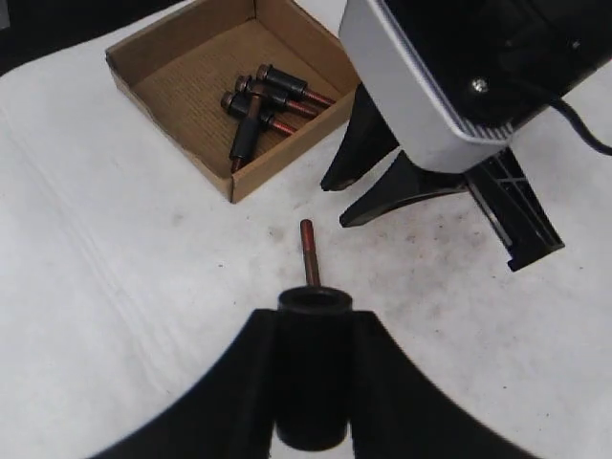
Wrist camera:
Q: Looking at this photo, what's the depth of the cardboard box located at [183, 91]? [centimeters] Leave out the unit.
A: 40.7
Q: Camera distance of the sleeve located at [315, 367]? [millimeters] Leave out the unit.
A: 105
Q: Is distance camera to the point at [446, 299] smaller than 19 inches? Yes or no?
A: Yes.
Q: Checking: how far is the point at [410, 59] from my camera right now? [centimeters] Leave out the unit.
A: 14.2
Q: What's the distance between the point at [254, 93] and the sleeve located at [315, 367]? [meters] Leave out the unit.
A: 0.306
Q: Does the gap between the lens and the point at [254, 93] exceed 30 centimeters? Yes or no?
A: Yes.
